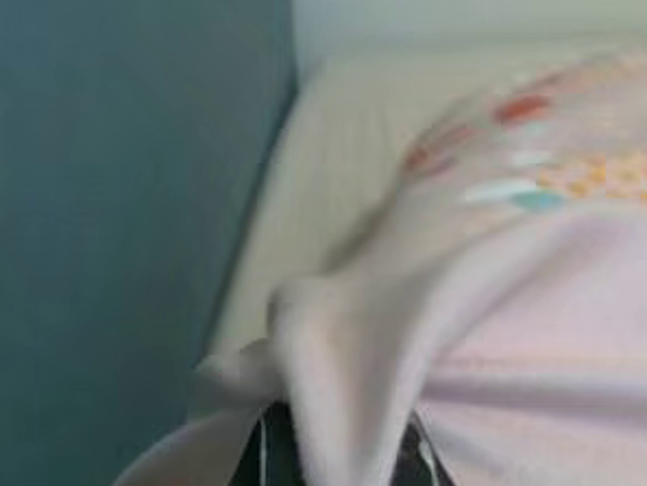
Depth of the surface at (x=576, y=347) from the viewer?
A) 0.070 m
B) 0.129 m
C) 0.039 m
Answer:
B
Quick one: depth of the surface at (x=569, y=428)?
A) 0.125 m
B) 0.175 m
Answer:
A
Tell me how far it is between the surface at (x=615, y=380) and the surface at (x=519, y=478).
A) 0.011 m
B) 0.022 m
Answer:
B
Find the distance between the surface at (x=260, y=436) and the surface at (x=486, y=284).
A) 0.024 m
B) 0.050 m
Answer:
B
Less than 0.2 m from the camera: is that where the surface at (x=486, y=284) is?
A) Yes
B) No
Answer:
A
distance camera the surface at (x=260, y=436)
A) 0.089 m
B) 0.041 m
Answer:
A
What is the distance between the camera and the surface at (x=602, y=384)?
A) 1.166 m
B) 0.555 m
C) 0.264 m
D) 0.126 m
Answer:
D
